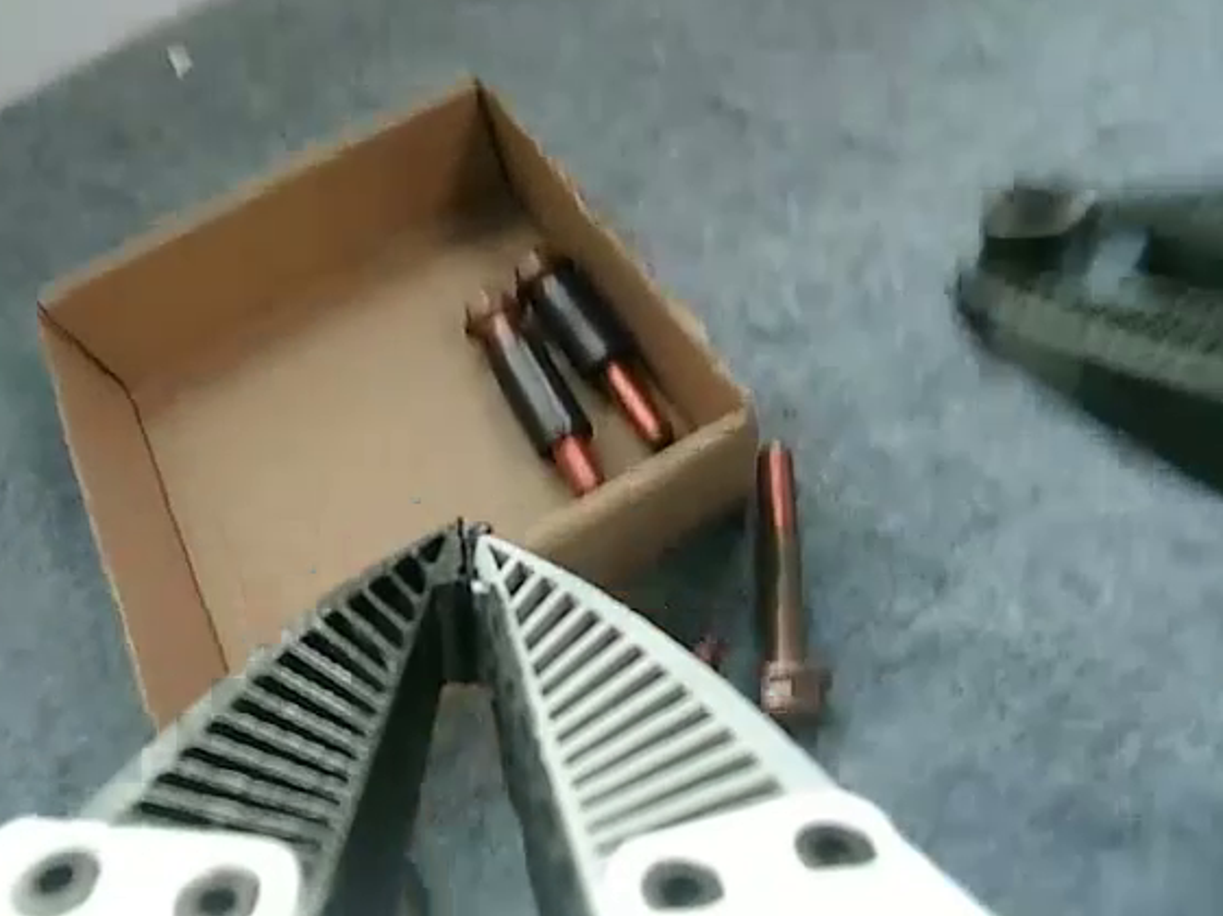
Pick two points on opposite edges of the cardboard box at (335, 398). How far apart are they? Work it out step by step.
Actual size ~ 15.9 cm
Edges: (79, 478), (664, 297)
Size in pixels = sqrt((664 - 79)**2 + (478 - 297)**2) = 612 px
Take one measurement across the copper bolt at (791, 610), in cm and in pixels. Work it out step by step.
Actual size ~ 7.4 cm
Edges: (786, 447), (795, 722)
Size in pixels = sqrt((795 - 786)**2 + (722 - 447)**2) = 275 px
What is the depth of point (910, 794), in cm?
22.6
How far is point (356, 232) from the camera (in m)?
0.324
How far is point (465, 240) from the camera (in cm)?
33.4
